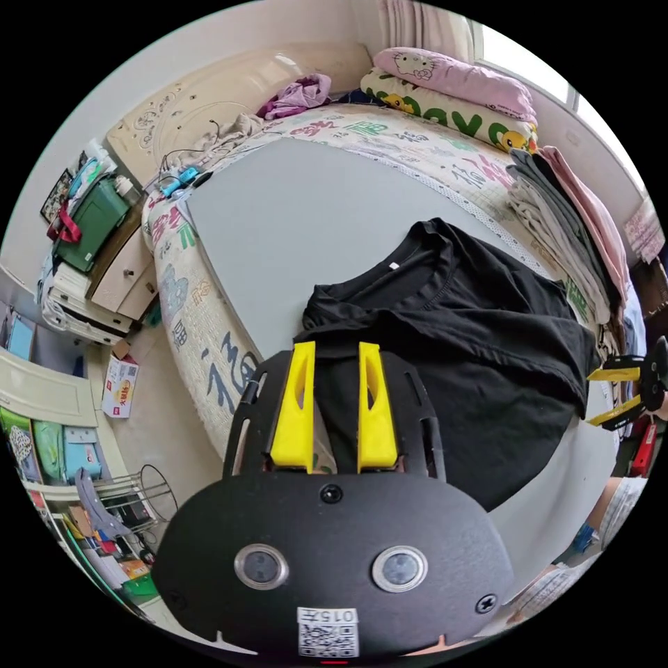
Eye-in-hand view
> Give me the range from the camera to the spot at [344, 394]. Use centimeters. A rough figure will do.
22 cm
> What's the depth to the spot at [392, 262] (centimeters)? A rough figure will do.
26 cm
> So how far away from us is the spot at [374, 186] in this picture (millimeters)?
314 mm
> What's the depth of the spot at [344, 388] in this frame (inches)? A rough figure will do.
9 in
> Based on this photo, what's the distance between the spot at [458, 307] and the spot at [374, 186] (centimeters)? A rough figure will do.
29 cm
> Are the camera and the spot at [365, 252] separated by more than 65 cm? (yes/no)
no
